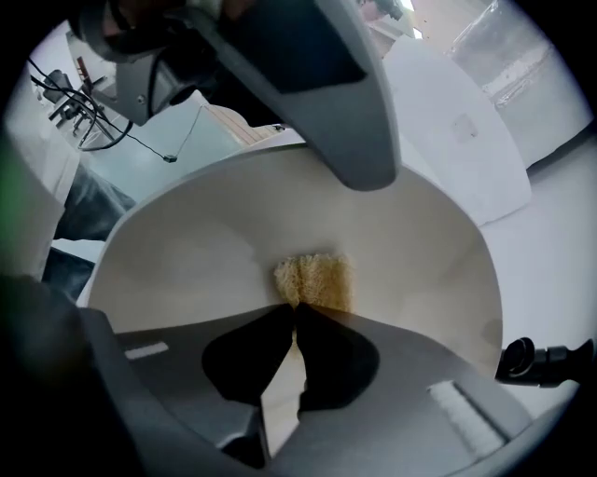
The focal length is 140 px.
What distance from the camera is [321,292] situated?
11.1cm

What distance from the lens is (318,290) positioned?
0.112 meters

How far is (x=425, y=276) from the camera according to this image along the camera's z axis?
9.7cm

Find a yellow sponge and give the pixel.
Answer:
(315, 279)
